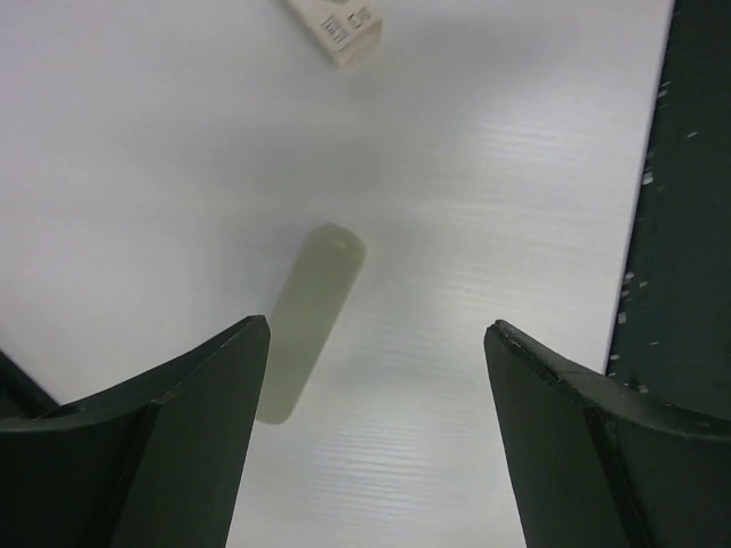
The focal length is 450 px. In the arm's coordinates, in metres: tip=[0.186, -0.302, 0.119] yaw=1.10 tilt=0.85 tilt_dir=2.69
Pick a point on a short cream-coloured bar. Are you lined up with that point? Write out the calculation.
Short cream-coloured bar: pixel (331, 257)
Going straight down, the gripper lands at: (380, 305)
Error right in the image ≈ -0.021 m
Error up in the image ≈ 0.025 m
Image right, in the arm's axes = (cos(yaw), sin(yaw)) = (cos(1.10), sin(1.10)) = (0.454, 0.891)
Image up, in the arm's axes = (-sin(yaw), cos(yaw)) = (-0.891, 0.454)
Move = error right × image right + error up × image up = -0.021 × (0.454, 0.891) + 0.025 × (-0.891, 0.454) = (-0.032, -0.007) m
Target = tip + move = (0.186, -0.302) + (-0.032, -0.007) = (0.154, -0.309) m
Distance to move = √((-0.032)² + (-0.007)²) = 0.033 m
Lined up (within 0.02 m)? 0.033 ≥ 0.02, so no
